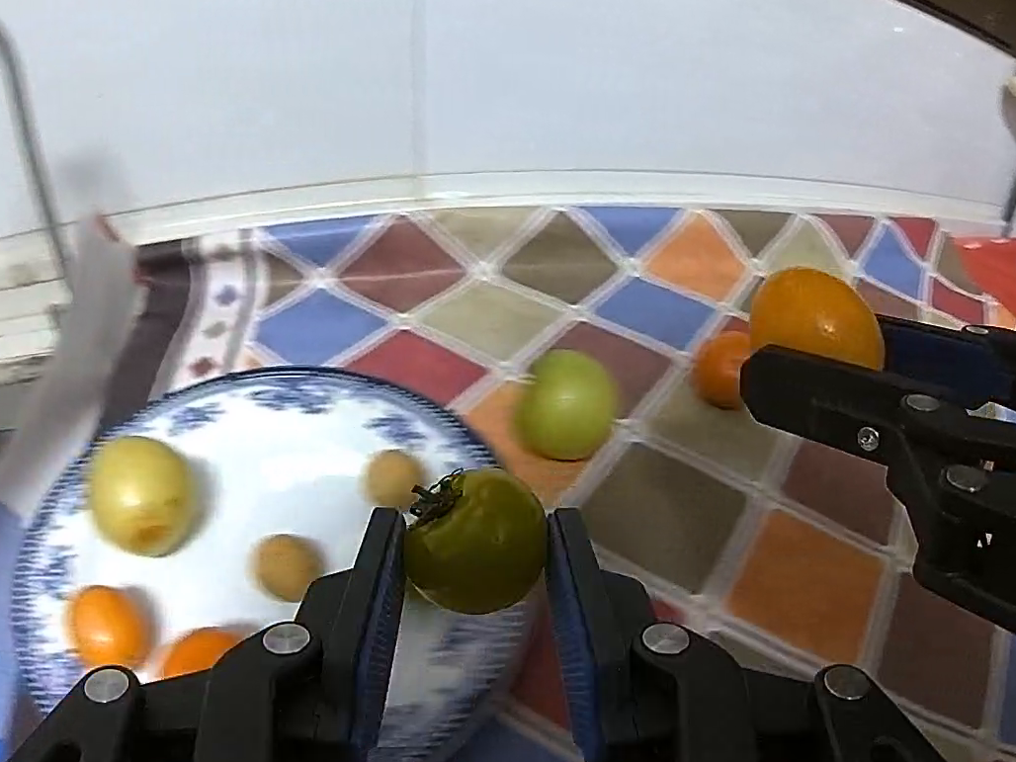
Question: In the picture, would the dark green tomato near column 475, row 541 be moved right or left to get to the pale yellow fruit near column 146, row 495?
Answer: left

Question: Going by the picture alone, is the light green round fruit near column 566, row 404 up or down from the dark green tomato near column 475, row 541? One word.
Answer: up

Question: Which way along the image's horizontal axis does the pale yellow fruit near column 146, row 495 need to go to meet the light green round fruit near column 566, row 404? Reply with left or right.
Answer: right

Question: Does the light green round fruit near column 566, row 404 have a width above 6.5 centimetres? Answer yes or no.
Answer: no

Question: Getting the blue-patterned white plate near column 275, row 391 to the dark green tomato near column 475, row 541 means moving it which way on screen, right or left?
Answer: right

